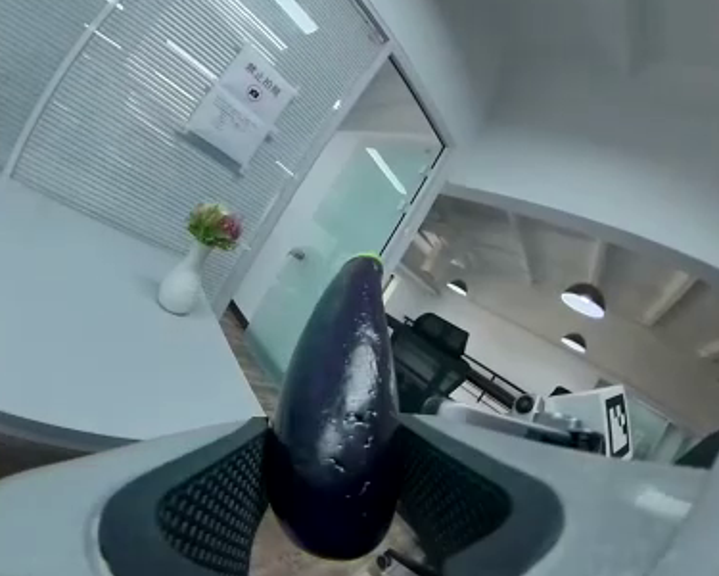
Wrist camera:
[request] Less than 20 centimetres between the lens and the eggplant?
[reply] Yes.
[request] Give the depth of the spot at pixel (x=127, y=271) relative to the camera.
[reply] Roughly 71.0 centimetres.
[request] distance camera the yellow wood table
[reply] No yellow wood table in view, so I can't say.
